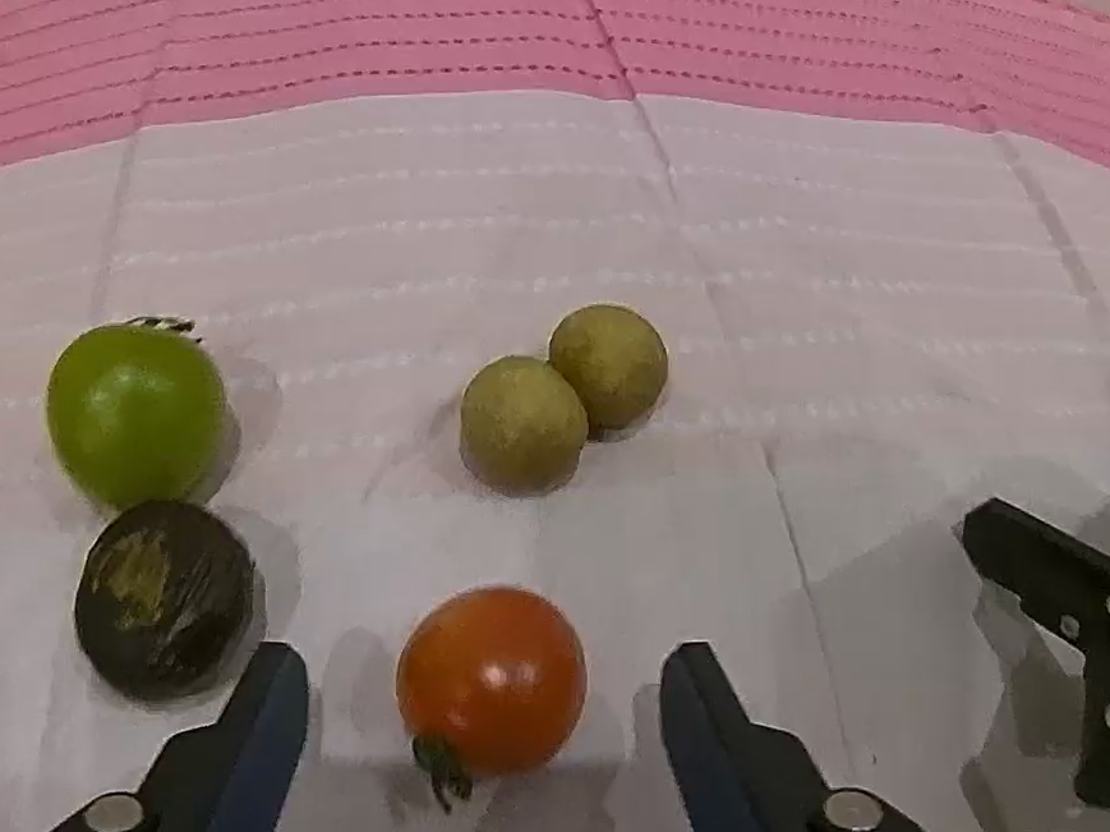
1. More than 6.9 cm wide: is that true of the red tomato?
no
2. Can you tell how far the red tomato is from the camera? Use a full sentence.
The camera sees the red tomato at a depth of 11.6 cm.
3. Range to the dark fruit located at 162,606? Use a full sentence.
The camera sees the dark fruit located at 162,606 at a depth of 12.3 cm.
